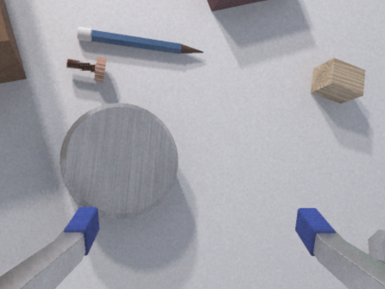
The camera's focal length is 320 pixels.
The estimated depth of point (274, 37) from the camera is 13.0 in.
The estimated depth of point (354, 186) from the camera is 13.2 in.
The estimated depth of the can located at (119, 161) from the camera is 8.9 in.
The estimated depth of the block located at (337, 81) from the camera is 12.2 in.
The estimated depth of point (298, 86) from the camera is 13.1 in.
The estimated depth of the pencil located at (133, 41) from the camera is 10.6 in.
